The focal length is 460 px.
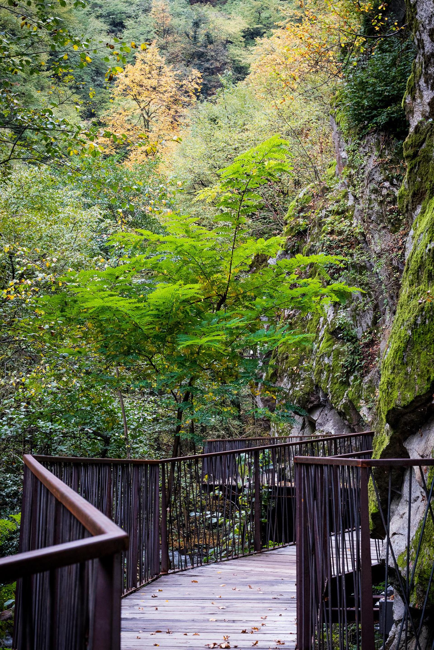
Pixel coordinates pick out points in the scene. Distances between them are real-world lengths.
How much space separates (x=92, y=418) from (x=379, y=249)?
310 inches

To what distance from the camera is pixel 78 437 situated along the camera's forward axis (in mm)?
10711

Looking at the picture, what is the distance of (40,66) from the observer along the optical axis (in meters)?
6.57

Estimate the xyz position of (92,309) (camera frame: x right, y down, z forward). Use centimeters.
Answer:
(-169, -20, 629)

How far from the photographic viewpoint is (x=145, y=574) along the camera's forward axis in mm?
5402

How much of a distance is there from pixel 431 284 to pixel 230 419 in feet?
39.0

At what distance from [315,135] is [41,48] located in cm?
1244

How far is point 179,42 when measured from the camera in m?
35.8

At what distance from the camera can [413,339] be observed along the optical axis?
221 inches

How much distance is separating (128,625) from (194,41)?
41267 mm

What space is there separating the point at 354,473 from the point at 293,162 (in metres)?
16.7

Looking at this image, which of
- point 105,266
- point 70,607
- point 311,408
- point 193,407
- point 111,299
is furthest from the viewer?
point 311,408

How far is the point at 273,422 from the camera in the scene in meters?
15.0

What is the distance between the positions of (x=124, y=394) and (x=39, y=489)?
37.6 ft

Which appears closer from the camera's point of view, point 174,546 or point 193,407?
point 193,407

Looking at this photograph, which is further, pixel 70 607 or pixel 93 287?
pixel 93 287

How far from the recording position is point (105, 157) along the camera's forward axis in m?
23.6

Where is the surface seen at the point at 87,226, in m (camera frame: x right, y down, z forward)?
(-3.91, -2.98, 13.96)

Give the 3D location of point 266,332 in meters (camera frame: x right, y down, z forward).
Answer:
(0.71, 0.10, 6.71)

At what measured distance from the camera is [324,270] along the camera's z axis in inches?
278

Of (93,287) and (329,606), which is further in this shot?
(93,287)

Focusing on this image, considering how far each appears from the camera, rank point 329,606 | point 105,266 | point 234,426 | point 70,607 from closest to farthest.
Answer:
point 70,607, point 329,606, point 105,266, point 234,426

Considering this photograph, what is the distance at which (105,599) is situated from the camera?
1283mm
